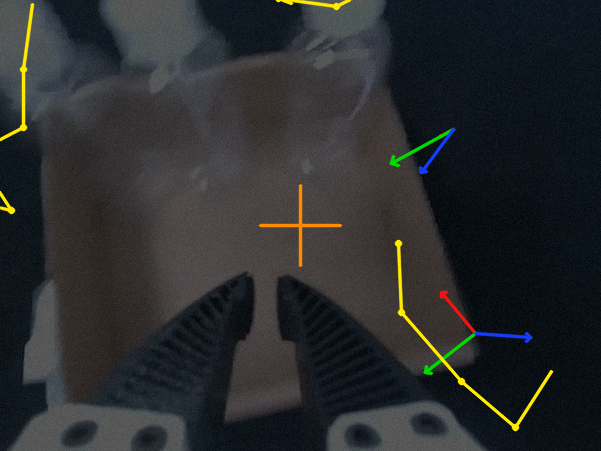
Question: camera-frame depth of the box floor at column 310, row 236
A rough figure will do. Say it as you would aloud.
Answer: Two hundred twenty-five millimetres.

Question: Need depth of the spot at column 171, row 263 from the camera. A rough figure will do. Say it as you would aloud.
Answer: Two hundred eighteen millimetres.

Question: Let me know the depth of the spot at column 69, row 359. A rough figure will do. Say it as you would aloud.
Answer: One hundred sixty-five millimetres.

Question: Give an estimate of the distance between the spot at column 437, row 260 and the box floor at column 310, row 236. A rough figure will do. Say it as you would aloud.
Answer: Sixty-eight millimetres.

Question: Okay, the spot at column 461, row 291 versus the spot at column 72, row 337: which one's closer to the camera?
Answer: The spot at column 72, row 337.

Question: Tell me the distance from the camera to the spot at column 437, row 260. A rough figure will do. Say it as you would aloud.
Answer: One hundred eighty-four millimetres.

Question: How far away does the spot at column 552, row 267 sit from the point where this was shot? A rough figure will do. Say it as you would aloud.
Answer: Two hundred twenty-nine millimetres.

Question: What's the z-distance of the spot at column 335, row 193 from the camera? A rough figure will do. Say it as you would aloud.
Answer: Two hundred thirty-one millimetres.

